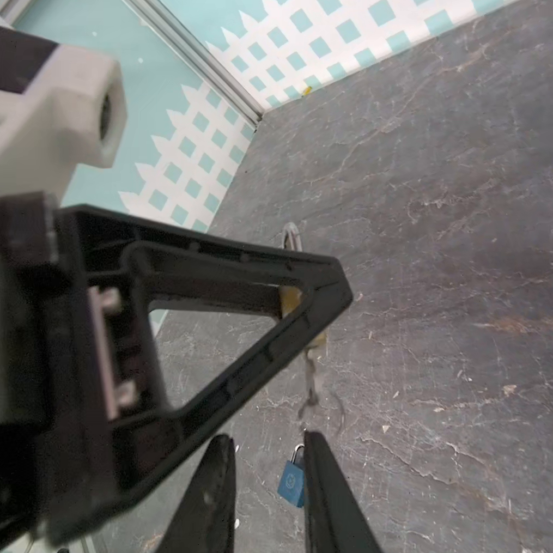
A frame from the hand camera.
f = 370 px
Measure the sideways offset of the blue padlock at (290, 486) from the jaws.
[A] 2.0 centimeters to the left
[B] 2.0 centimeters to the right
B
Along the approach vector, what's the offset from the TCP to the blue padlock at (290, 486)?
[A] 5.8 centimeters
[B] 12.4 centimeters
B
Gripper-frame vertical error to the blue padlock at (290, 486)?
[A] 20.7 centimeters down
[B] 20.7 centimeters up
A
